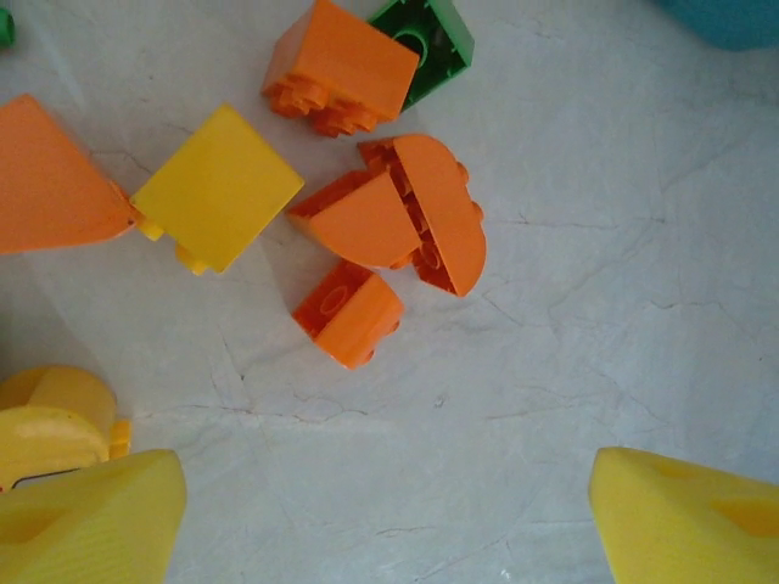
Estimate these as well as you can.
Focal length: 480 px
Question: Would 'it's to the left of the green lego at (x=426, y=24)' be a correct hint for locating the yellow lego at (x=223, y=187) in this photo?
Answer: Yes

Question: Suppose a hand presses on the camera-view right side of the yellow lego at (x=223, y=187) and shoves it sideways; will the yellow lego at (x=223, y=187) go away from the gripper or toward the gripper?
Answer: Away from the gripper

